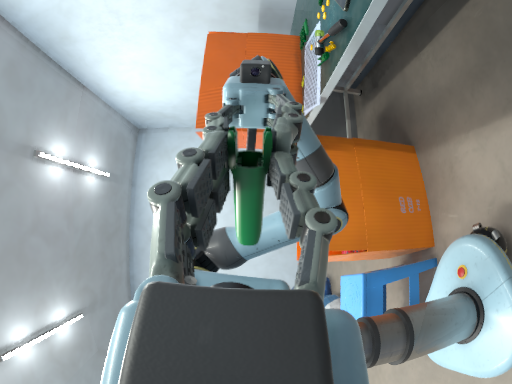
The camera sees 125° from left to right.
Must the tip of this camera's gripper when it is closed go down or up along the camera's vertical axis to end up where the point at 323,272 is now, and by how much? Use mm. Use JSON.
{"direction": "down", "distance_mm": 45}

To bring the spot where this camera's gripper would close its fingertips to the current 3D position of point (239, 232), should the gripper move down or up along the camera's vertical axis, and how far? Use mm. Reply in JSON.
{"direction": "down", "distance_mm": 46}

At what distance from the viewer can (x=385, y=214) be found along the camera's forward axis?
1004 mm

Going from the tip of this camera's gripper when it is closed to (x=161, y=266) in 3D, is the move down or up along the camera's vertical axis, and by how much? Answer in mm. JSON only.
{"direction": "down", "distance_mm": 38}

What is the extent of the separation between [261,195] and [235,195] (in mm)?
18

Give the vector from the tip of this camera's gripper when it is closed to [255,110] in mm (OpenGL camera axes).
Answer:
(4, 70, -86)

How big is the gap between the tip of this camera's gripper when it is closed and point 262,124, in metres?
0.112

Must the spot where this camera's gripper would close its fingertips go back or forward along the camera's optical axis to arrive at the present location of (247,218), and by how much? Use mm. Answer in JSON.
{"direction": "forward", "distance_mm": 25}

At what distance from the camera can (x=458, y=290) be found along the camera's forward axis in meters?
0.513

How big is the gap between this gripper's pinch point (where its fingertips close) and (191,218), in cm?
4.9

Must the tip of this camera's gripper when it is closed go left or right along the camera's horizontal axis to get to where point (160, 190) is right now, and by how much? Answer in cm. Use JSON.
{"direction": "left", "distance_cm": 3.5}

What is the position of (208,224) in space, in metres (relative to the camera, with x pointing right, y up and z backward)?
(-0.025, -0.017, -0.119)

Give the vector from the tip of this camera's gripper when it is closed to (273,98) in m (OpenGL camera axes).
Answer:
(0.022, 0.078, -0.072)

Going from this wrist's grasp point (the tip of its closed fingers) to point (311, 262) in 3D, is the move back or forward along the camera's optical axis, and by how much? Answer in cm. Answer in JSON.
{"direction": "back", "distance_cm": 6.2}

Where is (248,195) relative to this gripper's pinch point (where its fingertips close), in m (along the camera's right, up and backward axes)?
(-0.001, -0.016, -0.011)

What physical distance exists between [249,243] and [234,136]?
93 millimetres

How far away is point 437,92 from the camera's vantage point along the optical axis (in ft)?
2.940

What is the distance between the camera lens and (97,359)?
74.12 inches

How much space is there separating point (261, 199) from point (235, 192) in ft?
0.061

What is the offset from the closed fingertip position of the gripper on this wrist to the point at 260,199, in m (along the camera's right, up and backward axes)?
(0.007, -0.019, -0.016)
